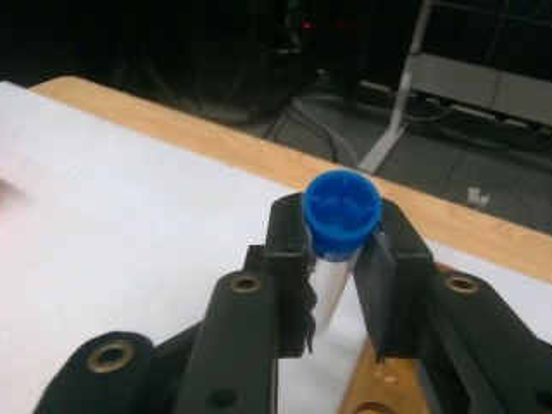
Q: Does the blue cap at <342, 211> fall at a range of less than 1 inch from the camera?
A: no
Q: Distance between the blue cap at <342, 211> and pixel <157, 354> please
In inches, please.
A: roughly 2.1 inches
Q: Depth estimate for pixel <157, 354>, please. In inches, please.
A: roughly 2.4 inches
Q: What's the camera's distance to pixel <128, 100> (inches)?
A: roughly 22.7 inches
